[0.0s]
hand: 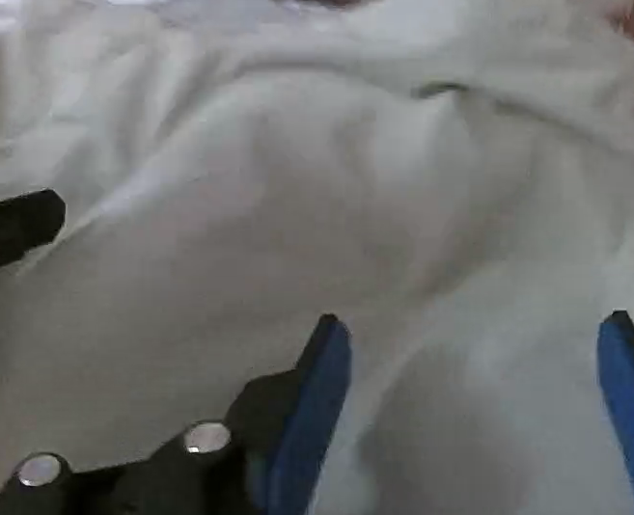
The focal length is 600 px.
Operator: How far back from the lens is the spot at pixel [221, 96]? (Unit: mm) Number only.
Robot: 207
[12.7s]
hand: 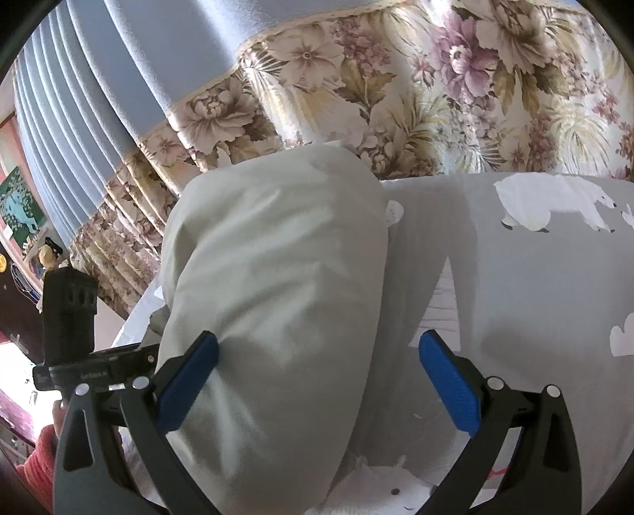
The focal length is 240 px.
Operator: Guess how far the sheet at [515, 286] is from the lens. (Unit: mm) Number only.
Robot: 136
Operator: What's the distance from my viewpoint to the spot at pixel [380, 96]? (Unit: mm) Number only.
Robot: 290
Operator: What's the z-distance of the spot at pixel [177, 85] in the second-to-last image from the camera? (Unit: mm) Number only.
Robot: 220
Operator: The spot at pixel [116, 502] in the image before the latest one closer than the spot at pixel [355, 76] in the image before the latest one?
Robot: Yep
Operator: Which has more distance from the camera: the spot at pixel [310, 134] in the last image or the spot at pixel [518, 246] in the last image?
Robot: spot at pixel [310, 134] in the last image
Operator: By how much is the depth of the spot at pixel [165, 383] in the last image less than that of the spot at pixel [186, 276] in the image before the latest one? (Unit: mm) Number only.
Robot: 109
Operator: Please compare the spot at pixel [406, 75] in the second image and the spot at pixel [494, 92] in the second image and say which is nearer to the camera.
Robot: spot at pixel [494, 92] in the second image
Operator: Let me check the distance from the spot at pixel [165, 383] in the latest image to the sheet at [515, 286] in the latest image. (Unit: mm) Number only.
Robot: 214
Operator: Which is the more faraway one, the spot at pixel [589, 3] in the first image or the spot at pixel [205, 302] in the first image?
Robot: spot at pixel [589, 3] in the first image
